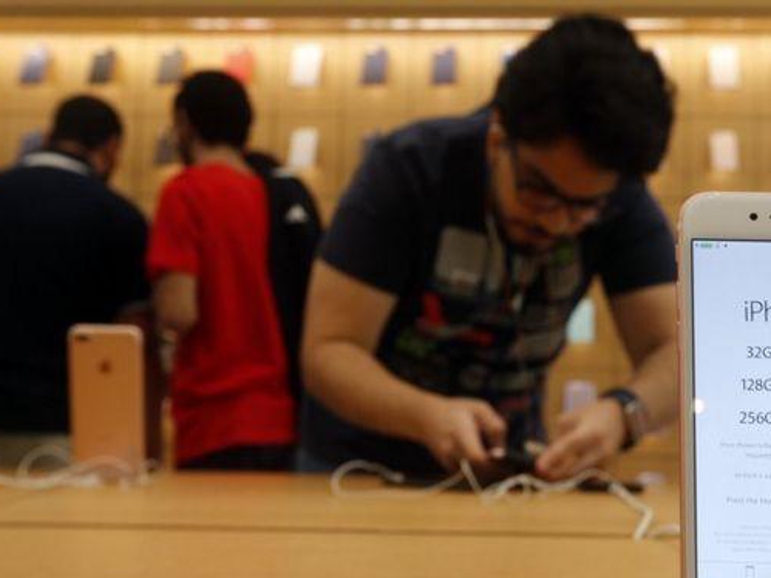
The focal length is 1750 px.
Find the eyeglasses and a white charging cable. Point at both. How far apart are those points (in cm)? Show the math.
Eyeglasses: at (550, 195), depth ≈ 244.3 cm
White charging cable: at (496, 490), depth ≈ 235.6 cm
Gap in the image plane ≈ 41.2 cm
Depth gap = 244.3 − 235.6 = 8.7 cm
Total distance = √(gap in the image plane² + depth gap²) = √(41.2² + 8.7²) = 42.1 cm
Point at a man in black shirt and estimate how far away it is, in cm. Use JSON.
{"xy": [498, 271], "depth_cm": 259.8}
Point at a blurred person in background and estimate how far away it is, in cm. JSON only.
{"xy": [221, 291], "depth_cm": 315.1}
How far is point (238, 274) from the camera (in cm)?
318.8
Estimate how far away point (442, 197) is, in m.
2.562
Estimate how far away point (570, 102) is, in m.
2.329
